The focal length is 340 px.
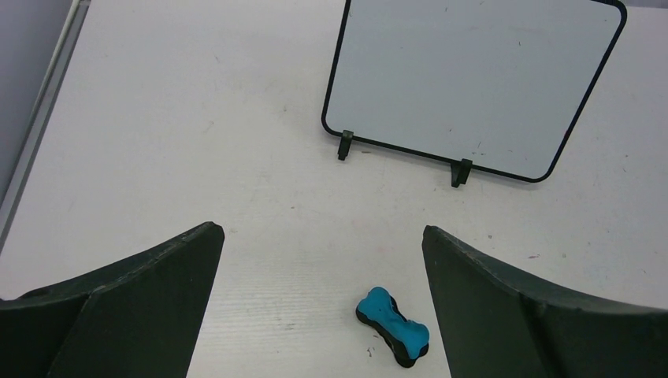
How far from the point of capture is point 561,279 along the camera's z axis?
39.7 centimetres

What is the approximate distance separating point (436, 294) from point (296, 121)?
0.366 metres

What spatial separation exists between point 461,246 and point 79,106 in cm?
50.2

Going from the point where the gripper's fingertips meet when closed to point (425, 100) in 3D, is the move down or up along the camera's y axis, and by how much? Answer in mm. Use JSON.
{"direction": "up", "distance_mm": 128}

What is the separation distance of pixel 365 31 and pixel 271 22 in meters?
0.226

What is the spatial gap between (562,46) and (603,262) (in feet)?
0.864

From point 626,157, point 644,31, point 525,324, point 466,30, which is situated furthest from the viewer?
point 644,31

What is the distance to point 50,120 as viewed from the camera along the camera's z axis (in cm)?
41.7

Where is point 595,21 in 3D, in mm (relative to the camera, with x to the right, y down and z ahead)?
(284, -186, 364)

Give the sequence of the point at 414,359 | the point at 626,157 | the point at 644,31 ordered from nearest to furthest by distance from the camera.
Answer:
the point at 414,359, the point at 626,157, the point at 644,31

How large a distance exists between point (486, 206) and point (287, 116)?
0.285 meters

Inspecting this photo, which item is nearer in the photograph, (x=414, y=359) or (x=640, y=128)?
(x=414, y=359)

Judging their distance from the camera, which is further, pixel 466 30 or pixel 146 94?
pixel 146 94

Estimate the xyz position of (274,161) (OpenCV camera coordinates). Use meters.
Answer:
(-0.072, -0.039, 0.427)

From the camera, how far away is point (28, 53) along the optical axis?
453 mm

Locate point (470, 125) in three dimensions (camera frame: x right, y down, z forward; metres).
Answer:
(0.169, -0.083, 0.414)

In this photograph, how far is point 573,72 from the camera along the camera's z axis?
383mm

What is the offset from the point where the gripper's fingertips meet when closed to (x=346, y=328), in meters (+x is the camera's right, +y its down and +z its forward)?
(0.020, 0.122, 0.199)

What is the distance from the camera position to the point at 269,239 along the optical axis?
0.381 m

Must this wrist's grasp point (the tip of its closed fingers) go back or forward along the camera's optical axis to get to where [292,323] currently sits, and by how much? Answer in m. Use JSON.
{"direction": "forward", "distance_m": 0.195}

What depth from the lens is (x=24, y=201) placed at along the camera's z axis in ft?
1.208

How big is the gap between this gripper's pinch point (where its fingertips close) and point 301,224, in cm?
24.6

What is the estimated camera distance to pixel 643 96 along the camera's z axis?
56.4 centimetres

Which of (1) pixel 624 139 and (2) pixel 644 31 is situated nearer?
(1) pixel 624 139

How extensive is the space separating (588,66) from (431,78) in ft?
0.573

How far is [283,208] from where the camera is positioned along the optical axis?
40.0 cm

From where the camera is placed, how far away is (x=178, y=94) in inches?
17.98
